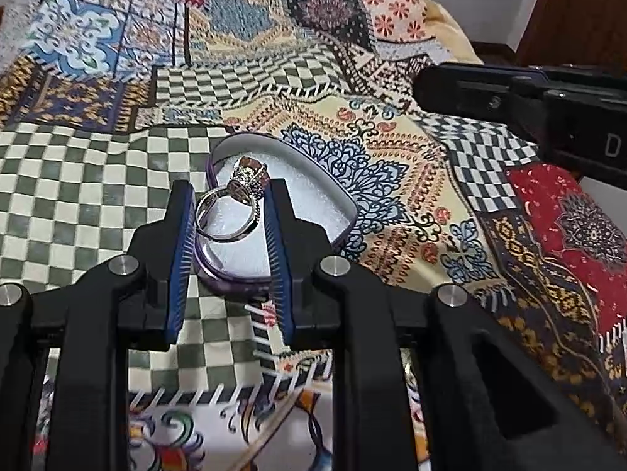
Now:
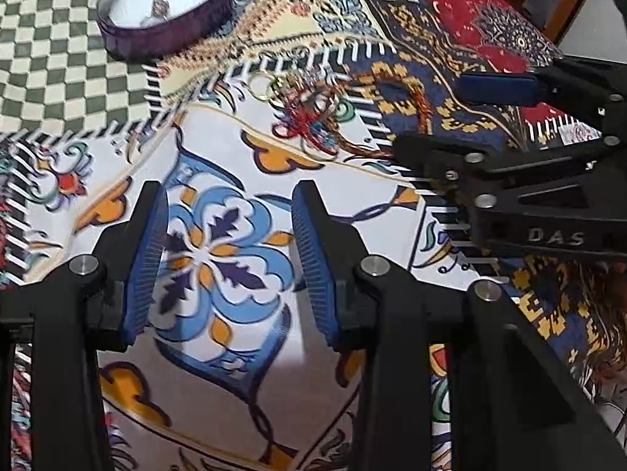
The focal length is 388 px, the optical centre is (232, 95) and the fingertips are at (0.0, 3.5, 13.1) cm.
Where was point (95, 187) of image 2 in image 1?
out of view
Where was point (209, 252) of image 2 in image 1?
out of view
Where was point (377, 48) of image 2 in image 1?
[500, 298]
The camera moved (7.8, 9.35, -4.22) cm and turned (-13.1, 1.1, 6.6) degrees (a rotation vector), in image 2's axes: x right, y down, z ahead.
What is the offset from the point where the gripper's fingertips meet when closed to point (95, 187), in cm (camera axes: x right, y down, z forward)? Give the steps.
Same point in image 1: out of view, so can't triangulate
Depth by eye ~ 18.8 cm
Right of the camera ~ -7.0 cm
Down from the camera ~ 4.8 cm
From the fingertips = (right, down, depth) - fingertips = (-7.0, 4.8, 18.8) - (0.0, 3.5, 13.1) = (-7.0, 1.3, 5.7) cm
Would closing now pinch that exact spot? no
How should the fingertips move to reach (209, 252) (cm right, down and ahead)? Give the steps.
Same point in image 1: out of view, so can't triangulate
Depth by eye ~ 14.1 cm
Right of the camera ~ -0.9 cm
Down from the camera ~ 6.1 cm
From the fingertips = (right, down, depth) - fingertips = (-0.9, 6.1, 14.1) - (0.0, 3.5, 13.1) = (-0.9, 2.6, 1.0) cm
Would closing now pinch that exact spot? no
